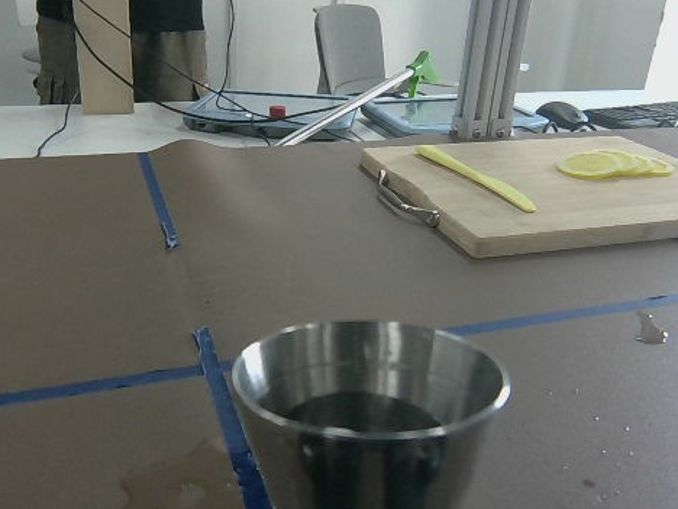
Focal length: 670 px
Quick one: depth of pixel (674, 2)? 236.6 cm
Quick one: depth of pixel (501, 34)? 75.1 cm
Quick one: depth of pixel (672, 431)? 34.3 cm
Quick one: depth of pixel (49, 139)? 107.0 cm
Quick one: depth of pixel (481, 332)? 41.5 cm
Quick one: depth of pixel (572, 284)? 48.2 cm
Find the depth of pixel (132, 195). 58.5 cm
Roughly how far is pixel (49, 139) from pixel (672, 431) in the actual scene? 100.4 cm
